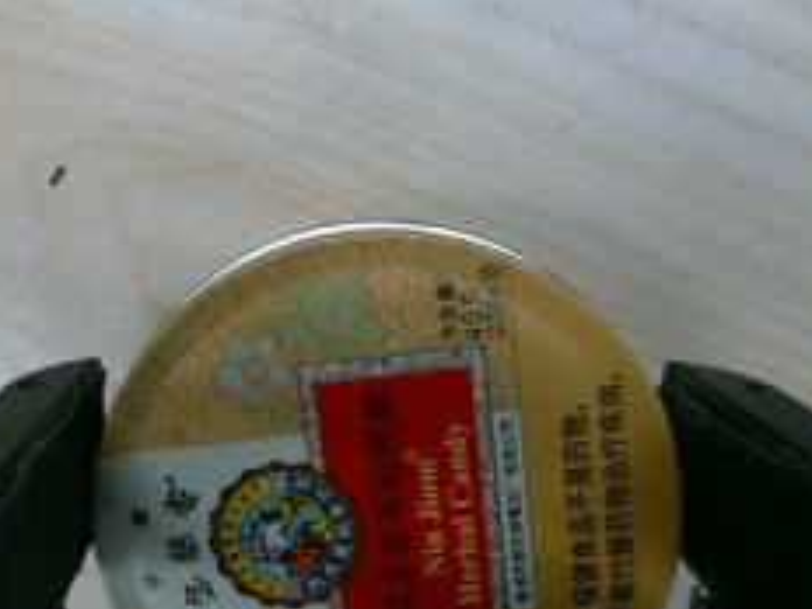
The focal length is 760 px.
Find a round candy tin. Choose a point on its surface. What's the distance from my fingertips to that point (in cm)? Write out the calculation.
Where the fingertips would meet: pixel (370, 400), depth: about 11.2 cm
Round candy tin: pixel (386, 509), depth: about 7.4 cm
Ahead = object depth - fingertip depth = 7.4 - 11.2 = -3.8 cm
Right of the fingertips: about -0.1 cm
Down from the fingertips: about 0.8 cm
Distance = sqrt(ahead^2 + right^2 + down^2) = sqrt((-3.8)^2 + (-0.1)^2 + 0.8^2) = 3.9 cm
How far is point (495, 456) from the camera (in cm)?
7.3
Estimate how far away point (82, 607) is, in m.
0.119
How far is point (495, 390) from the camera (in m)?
0.072
